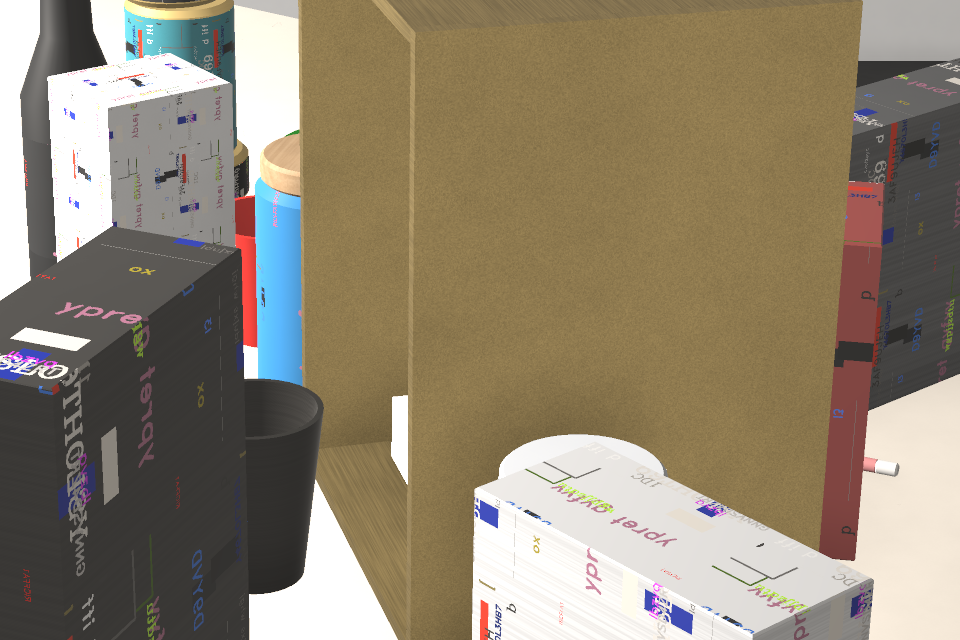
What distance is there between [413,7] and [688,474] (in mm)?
265

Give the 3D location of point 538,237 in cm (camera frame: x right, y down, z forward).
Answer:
(2.6, -3.7, 115.3)

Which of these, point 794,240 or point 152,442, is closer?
point 152,442

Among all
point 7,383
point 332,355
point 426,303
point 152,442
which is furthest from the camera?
point 332,355

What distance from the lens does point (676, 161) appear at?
3.800ft

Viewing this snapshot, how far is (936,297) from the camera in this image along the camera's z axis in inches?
59.06

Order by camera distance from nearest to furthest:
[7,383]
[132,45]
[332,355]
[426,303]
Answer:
1. [7,383]
2. [426,303]
3. [332,355]
4. [132,45]

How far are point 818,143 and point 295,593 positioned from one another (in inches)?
13.69

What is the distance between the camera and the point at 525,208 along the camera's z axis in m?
1.146

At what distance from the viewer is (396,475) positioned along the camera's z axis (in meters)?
1.389

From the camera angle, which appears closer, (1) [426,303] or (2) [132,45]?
(1) [426,303]

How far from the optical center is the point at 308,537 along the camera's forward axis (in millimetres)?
1339

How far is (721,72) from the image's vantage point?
1.147m

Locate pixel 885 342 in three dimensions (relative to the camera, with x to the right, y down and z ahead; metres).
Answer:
(0.234, 0.013, 1.481)

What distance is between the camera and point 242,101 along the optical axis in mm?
1985

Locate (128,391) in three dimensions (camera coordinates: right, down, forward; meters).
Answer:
(-0.143, 0.029, 1.042)

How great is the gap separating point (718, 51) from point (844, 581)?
1.097 ft

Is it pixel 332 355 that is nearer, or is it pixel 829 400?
pixel 829 400

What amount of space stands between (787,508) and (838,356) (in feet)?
0.280

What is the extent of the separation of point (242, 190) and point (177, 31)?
0.431ft

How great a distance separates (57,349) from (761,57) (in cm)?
34.8

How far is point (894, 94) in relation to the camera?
4.816 ft

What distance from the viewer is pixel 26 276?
165.6cm
